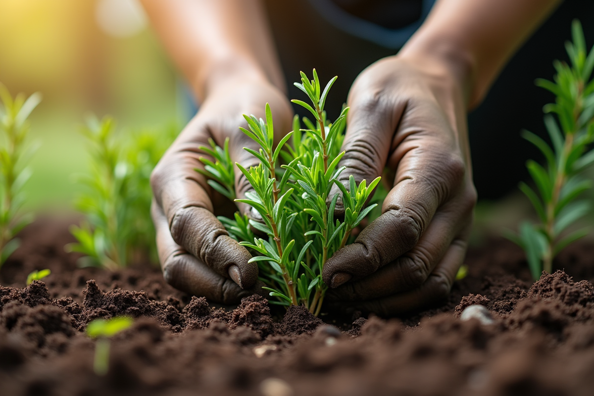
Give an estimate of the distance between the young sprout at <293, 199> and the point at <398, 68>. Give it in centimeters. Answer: 13.7
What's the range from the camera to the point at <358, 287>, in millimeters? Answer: 388
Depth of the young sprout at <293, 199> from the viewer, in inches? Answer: 15.7
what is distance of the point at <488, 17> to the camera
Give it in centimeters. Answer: 52.9
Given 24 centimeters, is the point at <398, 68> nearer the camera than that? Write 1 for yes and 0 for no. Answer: 0
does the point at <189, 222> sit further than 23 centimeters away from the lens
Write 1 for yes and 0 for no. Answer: 1
